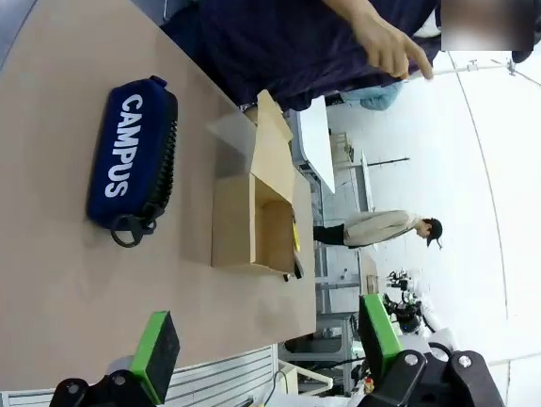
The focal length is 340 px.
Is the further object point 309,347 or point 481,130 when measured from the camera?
point 481,130

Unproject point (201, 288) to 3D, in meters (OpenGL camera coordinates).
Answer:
(-0.125, -0.156, -0.604)

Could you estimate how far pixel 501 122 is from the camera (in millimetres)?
3864

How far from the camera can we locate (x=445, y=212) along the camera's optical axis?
4024 mm

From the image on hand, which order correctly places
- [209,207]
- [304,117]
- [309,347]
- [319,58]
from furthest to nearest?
[309,347] > [304,117] > [319,58] > [209,207]

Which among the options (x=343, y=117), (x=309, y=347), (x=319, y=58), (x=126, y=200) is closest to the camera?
(x=126, y=200)

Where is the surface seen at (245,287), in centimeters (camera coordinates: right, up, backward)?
(-5.7, -19.0, -75.6)

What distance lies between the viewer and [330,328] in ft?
9.303

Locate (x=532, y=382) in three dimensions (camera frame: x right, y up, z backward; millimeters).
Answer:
(3313, -2192, -2930)

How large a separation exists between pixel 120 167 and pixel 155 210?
0.071m

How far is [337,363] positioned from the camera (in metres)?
2.488

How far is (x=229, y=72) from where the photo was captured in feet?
2.678

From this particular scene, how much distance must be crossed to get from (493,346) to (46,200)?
4612mm

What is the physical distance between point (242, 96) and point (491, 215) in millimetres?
4086

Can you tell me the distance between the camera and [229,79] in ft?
2.728

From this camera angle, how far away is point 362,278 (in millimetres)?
2606

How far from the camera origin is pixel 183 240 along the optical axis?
0.578 meters

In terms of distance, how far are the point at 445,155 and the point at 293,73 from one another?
13.359 feet

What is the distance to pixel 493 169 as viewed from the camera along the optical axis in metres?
3.829

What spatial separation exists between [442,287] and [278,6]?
4087 mm

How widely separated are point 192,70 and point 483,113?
15.403 ft

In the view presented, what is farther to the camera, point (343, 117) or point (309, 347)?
point (343, 117)

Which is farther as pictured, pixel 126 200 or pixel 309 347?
pixel 309 347
